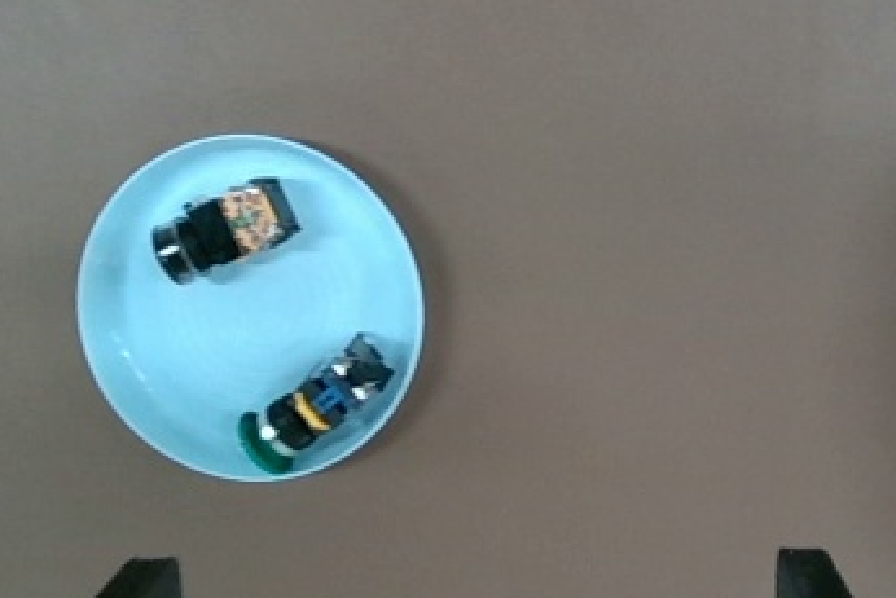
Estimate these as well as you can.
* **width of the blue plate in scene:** 187 mm.
